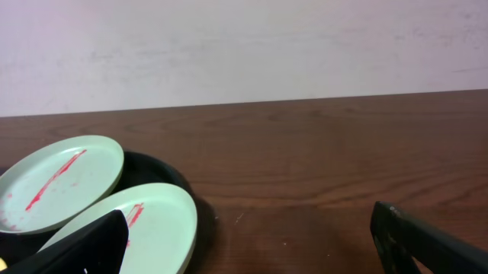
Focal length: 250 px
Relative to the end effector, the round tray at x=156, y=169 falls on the left.
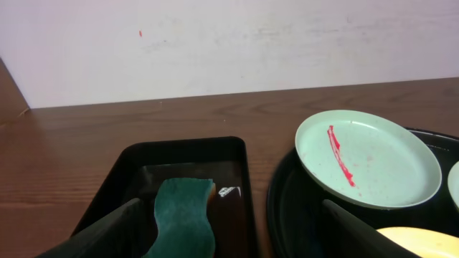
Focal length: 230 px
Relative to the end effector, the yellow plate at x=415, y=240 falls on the right.
